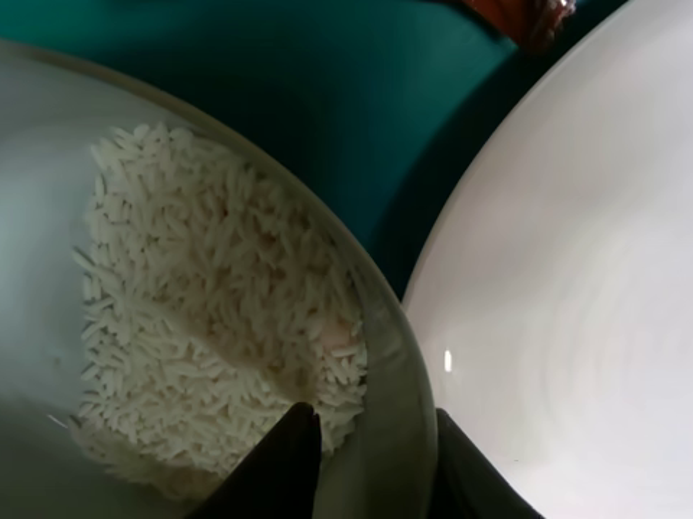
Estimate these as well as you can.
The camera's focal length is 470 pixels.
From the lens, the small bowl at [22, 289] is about 11.3 cm away.
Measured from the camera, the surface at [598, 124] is 9.4 cm away.
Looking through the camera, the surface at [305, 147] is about 10.1 cm away.
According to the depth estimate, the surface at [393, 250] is 10.9 cm from the camera.
